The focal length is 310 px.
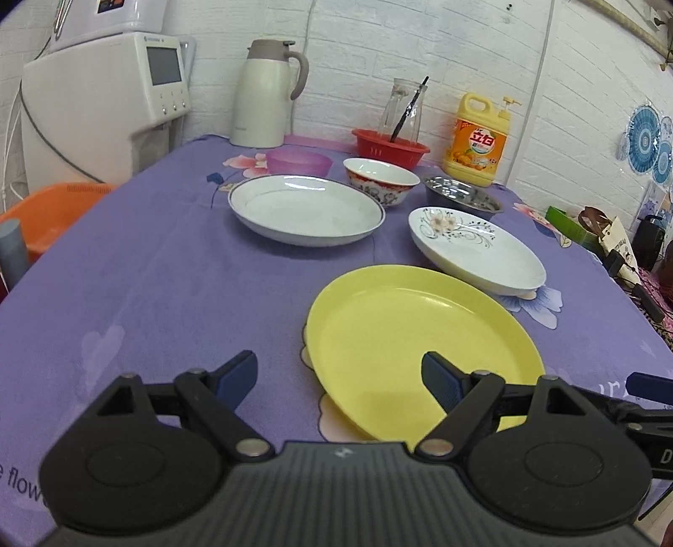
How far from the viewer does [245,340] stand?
0.196m

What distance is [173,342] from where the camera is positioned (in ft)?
0.589

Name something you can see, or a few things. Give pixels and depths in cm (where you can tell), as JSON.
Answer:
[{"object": "small purple bowl", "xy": [299, 162]}, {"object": "red-patterned bowl", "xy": [381, 179]}, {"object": "plain white plate", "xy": [307, 211], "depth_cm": 36.0}, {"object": "white appliance", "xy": [101, 97]}, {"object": "red basket", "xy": [391, 150], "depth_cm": 60.4}, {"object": "yellow detergent bottle", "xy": [478, 139], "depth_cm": 66.7}]

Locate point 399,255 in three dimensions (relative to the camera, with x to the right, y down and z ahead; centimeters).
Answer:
(5.6, -2.6, 32.9)

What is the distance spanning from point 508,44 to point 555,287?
0.729 metres

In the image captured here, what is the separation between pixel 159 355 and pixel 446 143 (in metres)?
0.842

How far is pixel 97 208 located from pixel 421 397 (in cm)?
40.8

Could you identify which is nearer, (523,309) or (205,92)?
(523,309)

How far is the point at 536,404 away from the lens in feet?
0.233

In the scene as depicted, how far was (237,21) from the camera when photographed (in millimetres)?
536

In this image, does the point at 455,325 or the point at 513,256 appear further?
the point at 513,256

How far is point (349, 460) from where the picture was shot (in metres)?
0.056

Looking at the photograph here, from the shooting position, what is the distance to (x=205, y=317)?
0.672ft

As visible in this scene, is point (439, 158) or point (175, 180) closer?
point (175, 180)

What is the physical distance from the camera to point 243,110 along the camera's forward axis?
0.574m

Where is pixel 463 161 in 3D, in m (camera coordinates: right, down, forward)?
(0.290, -0.296, 0.706)

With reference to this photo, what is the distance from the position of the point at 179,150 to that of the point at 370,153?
40.3cm

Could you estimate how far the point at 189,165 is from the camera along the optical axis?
458 millimetres
